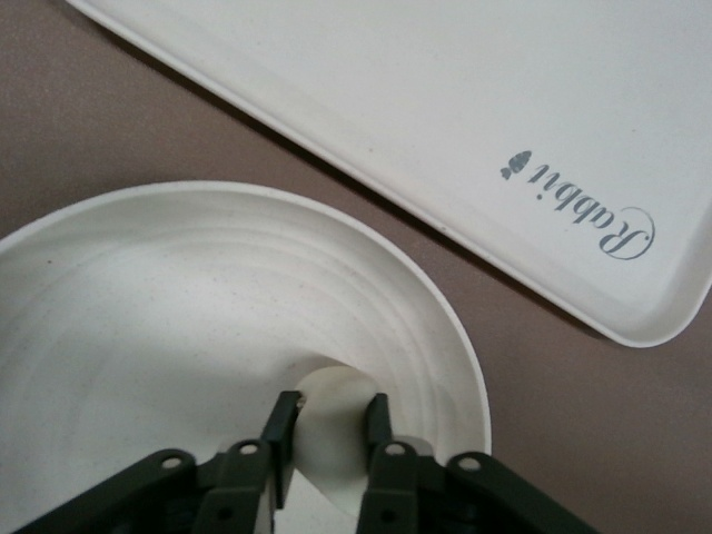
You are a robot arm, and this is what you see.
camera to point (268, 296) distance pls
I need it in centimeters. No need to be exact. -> 16
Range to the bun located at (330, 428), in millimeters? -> 137
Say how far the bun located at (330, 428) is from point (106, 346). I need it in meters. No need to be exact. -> 0.08
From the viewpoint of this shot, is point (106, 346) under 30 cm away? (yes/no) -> Yes.
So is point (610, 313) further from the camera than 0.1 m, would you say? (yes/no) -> Yes.
